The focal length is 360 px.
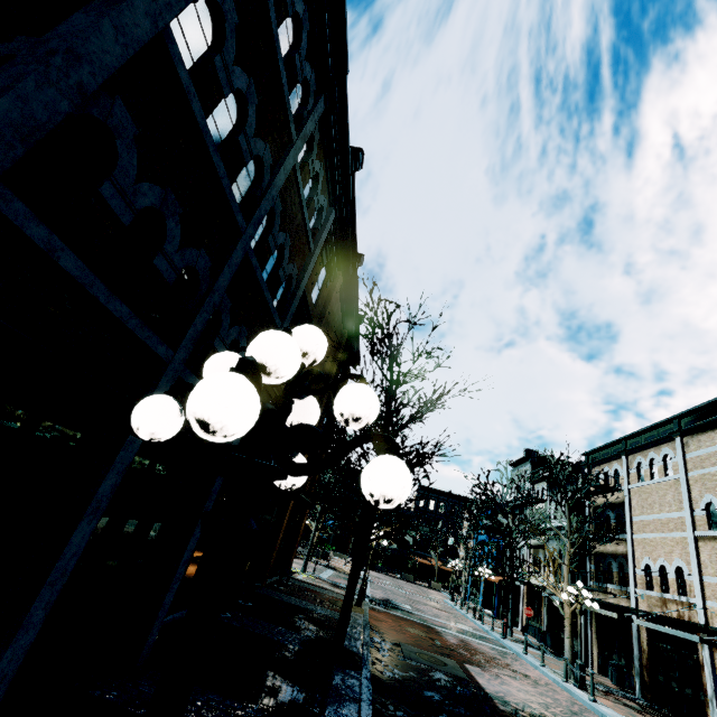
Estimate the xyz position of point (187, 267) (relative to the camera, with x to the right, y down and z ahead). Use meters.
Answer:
(-2.44, -1.31, 5.13)

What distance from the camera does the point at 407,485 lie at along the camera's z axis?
168cm

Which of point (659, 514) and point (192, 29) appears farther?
point (659, 514)

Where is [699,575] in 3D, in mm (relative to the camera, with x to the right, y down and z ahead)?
(13723, 8721, 14422)

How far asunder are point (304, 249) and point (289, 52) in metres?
3.93

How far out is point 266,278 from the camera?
7.93 metres

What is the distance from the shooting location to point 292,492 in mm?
15992

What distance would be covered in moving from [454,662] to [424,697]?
518 cm

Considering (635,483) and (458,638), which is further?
(635,483)

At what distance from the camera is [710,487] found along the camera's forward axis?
14945 millimetres

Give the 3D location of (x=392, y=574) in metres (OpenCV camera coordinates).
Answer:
(4.77, 30.08, 50.00)

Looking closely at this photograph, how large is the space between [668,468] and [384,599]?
58.5ft

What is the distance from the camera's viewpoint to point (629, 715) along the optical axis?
40.4 feet

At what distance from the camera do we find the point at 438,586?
45469 millimetres

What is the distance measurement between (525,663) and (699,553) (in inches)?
350

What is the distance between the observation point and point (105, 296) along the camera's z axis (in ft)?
12.1

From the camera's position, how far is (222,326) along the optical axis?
6.25 meters

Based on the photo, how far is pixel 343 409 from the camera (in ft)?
6.04

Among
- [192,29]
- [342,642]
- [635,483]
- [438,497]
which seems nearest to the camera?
[192,29]

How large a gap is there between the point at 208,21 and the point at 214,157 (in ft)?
5.17

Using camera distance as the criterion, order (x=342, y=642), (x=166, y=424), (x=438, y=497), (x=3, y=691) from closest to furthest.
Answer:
1. (x=166, y=424)
2. (x=3, y=691)
3. (x=342, y=642)
4. (x=438, y=497)

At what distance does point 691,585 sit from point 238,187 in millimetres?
21783

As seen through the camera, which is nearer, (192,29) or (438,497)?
(192,29)
